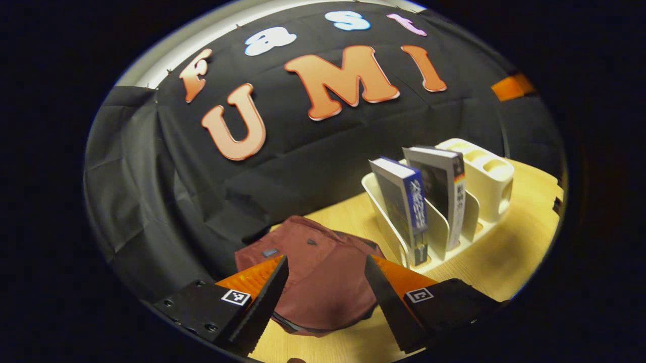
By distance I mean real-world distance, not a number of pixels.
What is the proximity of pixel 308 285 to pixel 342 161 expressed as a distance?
19.11 inches

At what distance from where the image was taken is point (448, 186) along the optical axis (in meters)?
0.21

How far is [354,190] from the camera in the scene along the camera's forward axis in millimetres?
668

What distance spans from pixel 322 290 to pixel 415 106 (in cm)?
73.1

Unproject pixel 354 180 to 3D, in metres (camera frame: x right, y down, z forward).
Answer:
(0.135, -0.018, 0.646)

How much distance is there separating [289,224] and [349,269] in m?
0.28

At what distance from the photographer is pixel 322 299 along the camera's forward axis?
23.8 cm

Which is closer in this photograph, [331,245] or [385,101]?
[331,245]

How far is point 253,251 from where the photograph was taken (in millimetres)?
404

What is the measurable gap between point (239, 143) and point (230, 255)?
551 millimetres

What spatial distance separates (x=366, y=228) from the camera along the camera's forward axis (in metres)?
0.47

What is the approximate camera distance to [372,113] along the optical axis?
20.41 inches

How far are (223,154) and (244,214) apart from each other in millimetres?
319

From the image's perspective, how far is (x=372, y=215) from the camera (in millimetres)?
527

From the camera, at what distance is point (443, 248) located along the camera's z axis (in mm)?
219

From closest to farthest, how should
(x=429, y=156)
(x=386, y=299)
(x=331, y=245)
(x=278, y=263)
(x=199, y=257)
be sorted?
(x=386, y=299) < (x=278, y=263) < (x=429, y=156) < (x=331, y=245) < (x=199, y=257)

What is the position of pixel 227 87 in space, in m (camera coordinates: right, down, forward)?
(-0.371, -0.436, 0.444)

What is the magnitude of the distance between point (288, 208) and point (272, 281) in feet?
1.98

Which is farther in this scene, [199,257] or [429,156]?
[199,257]

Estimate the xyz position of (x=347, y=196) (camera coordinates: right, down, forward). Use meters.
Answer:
(0.114, 0.059, 0.680)

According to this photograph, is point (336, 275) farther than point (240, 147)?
No

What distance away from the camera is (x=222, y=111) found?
49.0 cm

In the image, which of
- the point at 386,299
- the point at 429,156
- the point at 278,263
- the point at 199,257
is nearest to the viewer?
the point at 386,299
